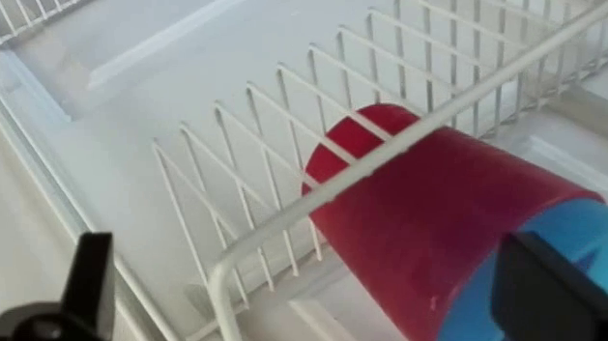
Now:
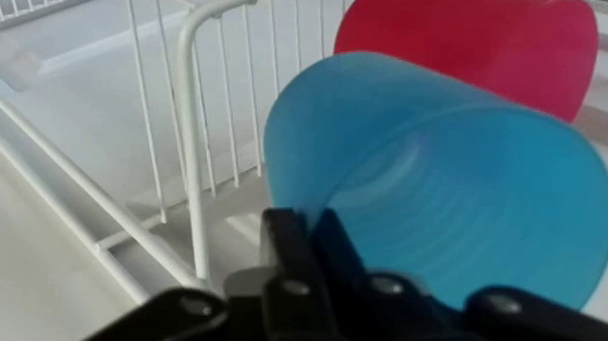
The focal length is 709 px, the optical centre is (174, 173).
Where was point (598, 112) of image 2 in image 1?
out of view
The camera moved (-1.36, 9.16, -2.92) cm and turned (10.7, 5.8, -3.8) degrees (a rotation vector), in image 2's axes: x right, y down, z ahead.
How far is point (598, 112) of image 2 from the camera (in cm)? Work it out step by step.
Same point in image 1: out of view, so can't triangulate
Depth ≈ 34.6 cm
